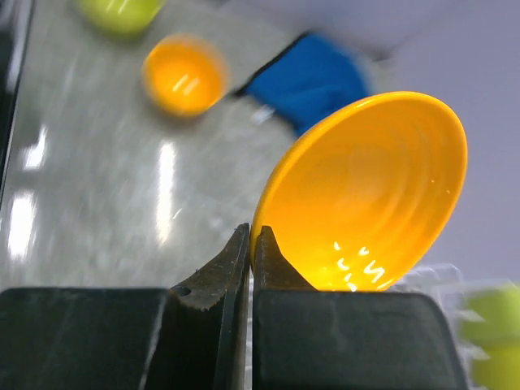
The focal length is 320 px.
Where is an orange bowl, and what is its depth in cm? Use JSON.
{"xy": [184, 71], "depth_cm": 48.9}
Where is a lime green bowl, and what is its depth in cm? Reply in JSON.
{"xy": [118, 16], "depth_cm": 44.2}
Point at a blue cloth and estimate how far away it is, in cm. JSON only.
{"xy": [313, 79], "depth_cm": 63.8}
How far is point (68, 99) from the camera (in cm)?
43.3
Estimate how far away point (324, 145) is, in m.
0.158
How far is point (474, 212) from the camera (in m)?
0.583
